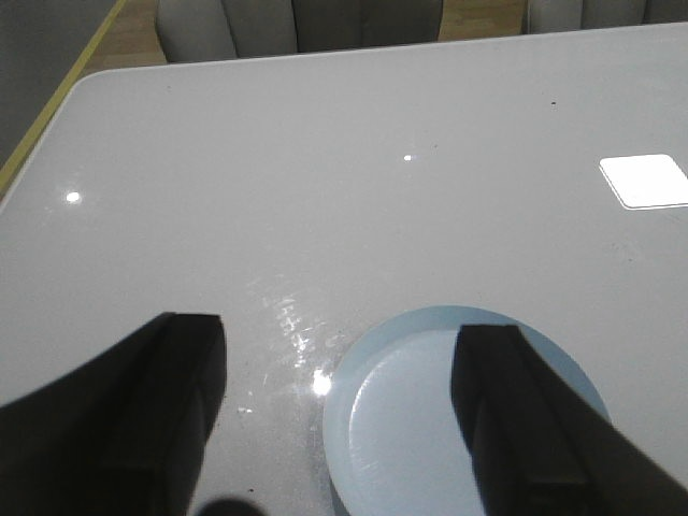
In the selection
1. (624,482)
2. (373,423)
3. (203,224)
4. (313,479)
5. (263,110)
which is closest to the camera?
(624,482)

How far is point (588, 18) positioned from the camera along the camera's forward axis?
0.89 metres

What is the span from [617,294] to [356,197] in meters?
0.25

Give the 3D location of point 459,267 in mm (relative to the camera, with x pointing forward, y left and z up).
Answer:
(462, -100, -29)

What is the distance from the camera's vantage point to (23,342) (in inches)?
17.13

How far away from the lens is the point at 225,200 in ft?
1.79

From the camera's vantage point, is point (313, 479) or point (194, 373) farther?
point (313, 479)

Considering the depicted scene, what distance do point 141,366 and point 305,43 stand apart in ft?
3.25

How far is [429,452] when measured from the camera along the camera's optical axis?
0.35 m

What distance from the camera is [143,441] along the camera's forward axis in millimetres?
76

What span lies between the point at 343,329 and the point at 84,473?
0.36m

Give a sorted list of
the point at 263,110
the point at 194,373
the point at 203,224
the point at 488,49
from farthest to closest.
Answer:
the point at 488,49, the point at 263,110, the point at 203,224, the point at 194,373

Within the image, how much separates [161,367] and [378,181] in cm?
47.3

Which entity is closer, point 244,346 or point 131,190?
point 244,346

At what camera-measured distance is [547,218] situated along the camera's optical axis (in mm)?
497

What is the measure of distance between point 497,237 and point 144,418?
43.9 cm

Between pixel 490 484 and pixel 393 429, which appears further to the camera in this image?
pixel 393 429

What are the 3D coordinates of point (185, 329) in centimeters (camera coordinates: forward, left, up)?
(10.4, 3.1, -1.9)

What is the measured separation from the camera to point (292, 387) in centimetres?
38.8

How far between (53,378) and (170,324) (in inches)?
14.50

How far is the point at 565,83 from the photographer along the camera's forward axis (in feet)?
2.19

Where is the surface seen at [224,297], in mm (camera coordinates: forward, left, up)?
(455, 104, -54)

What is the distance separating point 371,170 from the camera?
0.57 metres
